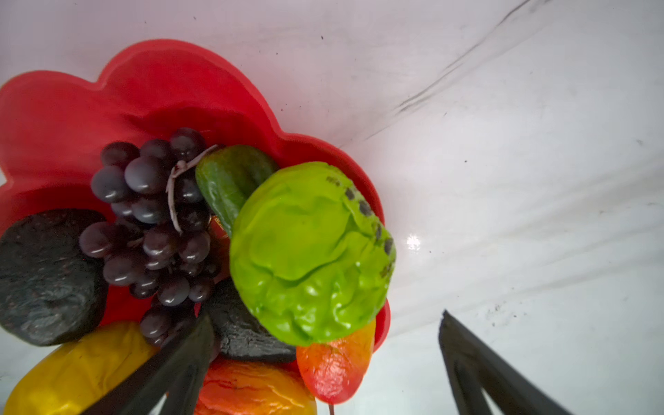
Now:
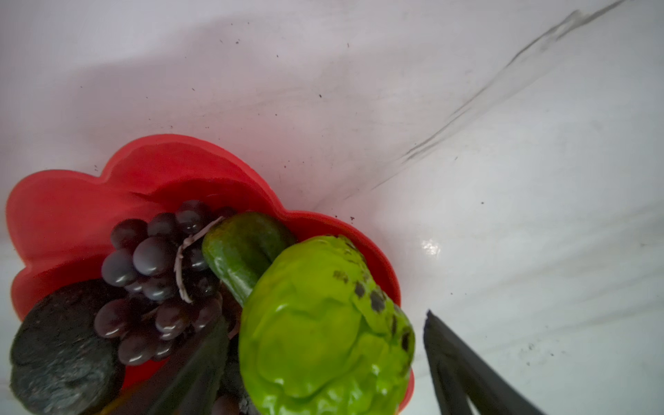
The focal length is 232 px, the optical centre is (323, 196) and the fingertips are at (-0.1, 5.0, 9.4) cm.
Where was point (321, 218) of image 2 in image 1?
[317, 143]
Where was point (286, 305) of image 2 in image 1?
[280, 200]
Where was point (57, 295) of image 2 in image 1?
[39, 216]
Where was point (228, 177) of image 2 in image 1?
[225, 107]
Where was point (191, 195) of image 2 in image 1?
[186, 124]
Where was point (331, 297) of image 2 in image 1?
[323, 195]
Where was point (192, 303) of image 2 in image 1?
[181, 233]
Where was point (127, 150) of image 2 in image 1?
[128, 53]
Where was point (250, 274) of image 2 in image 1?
[242, 199]
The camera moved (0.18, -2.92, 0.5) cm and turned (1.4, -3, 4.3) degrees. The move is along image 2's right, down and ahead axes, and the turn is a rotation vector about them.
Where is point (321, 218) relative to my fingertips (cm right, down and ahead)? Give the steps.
Same point in image 1: (317, 143)
Lens distortion: small
Without the rotation = (317, 143) rotated by (-1.4, 3, -4.3) degrees = (325, 149)
Parallax in y = 149 − 218 = -69 px
Pixels from centre = 149 − 196 = -47 px
Depth = (focal length × move down − pixels from centre × move ahead) ÷ parallax = (232 × (-2.92) − (-47) × 0.5) ÷ (-69) = (-677.44 − (-23.5)) ÷ (-69) = -653.94 ÷ (-69) = 9.5 cm
Right of the camera = (x − centre x) × depth ÷ focal length = (321 − 323) × 9.5 ÷ 232 = -0.1 cm
Down from the camera = (y − centre y) × depth ÷ focal length = (218 − 196) × 9.5 ÷ 232 = 0.9 cm
Offset = (right, down, depth) − fingertips = (-0.1, 0.9, 9.5) − (-0.1, 5.0, 9.4) = (0.0, -4.1, 0.1) cm
Between the fingers? no
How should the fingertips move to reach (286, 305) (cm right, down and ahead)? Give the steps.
Same point in image 1: (280, 200)
Lens distortion: small
Without the rotation = (280, 200) rotated by (-1.4, 3, -4.3) degrees = (293, 208)
Parallax in y = 208 − 305 = -97 px
Pixels from centre = 208 − 196 = 12 px
Depth = (focal length × move down − pixels from centre × move ahead) ÷ parallax = (232 × (-2.92) − 12 × 0.5) ÷ (-97) = (-677.44 − 6) ÷ (-97) = -683.44 ÷ (-97) = 7.0 cm
Right of the camera ≈ -1.1 cm
Down from the camera ≈ 3.1 cm
Offset = (right, down, depth) − fingertips = (-1.1, 3.1, 7.0) − (-0.1, 5.0, 9.4) = (-1.0, -1.9, -2.4) cm
Between the fingers? no
